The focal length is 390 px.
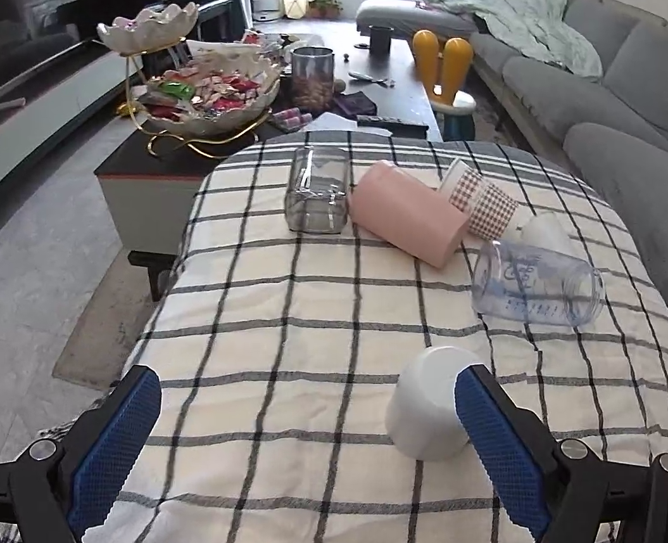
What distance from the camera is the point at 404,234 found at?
0.369 metres

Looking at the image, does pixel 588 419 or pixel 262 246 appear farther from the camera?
pixel 262 246

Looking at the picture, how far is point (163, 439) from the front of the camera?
24.7cm

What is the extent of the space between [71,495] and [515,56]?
2.004 m

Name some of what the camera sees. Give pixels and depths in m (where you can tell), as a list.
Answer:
- clear grey container (317, 198)
- checked cup (484, 208): 0.384 m
- counter (287, 314): 0.336 m
- clear bottle (537, 290)
- white cup (430, 412): 0.218 m
- pink cup (408, 222): 0.364 m

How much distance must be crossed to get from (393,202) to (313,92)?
577 millimetres

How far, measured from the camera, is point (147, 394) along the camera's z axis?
93 millimetres

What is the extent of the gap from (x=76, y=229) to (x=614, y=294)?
1.470 metres

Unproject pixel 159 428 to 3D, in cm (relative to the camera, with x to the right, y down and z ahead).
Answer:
(-12.8, 11.9, 25.3)

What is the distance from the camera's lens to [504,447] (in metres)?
0.077

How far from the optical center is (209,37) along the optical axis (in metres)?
2.592

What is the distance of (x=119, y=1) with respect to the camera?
1.639m

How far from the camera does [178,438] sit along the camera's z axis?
249mm

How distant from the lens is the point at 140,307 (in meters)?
0.929

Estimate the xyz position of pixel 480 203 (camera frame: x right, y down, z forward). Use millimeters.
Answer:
(154, -71, 385)

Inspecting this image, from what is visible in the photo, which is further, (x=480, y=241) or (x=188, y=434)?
(x=480, y=241)

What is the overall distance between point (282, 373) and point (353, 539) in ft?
0.457

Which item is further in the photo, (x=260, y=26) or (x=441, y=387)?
(x=260, y=26)
